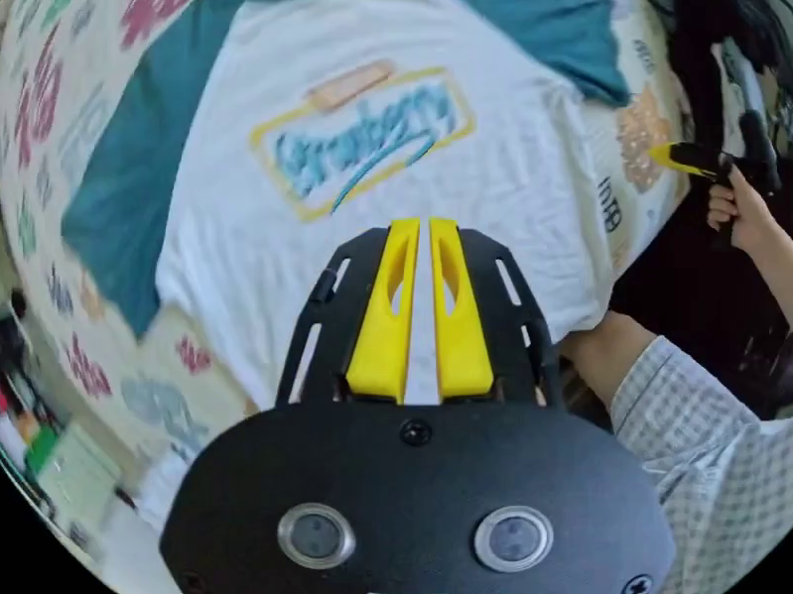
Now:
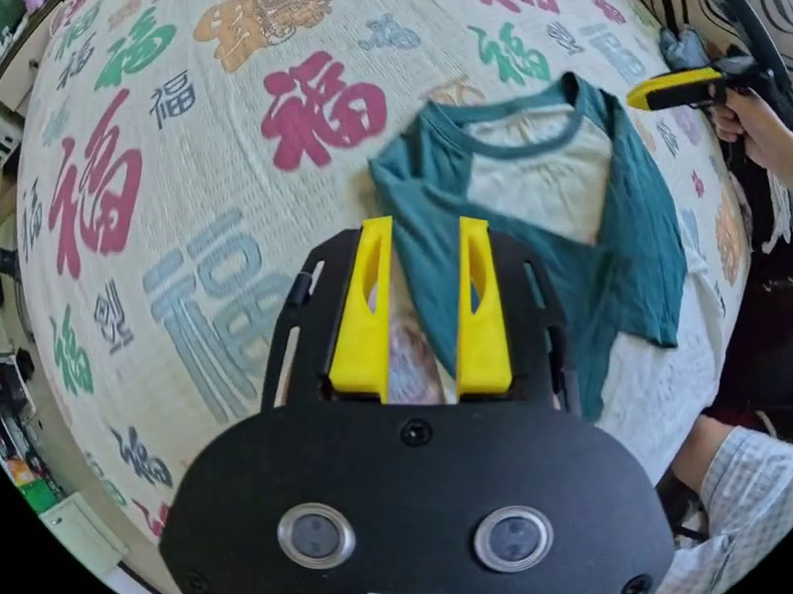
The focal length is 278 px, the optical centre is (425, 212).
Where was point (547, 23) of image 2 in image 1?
out of view
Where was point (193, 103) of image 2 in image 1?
[95, 12]
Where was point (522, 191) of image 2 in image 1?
[283, 25]
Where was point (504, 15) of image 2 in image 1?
out of view
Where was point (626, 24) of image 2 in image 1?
out of view
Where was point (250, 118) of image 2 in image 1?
[121, 12]
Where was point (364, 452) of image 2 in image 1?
on the gripper
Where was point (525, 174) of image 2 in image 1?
[291, 10]
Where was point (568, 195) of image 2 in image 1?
[338, 27]
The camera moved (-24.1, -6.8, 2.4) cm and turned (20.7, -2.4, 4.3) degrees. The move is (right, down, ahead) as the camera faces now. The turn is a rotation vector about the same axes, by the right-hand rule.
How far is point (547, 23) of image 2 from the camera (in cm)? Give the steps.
Same point in image 1: out of view, so can't triangulate
Estimated depth: about 35.2 cm
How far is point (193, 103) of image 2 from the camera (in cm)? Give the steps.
Same point in image 1: (95, 12)
Lens distortion: too large to triangulate
Estimated depth: about 22.2 cm
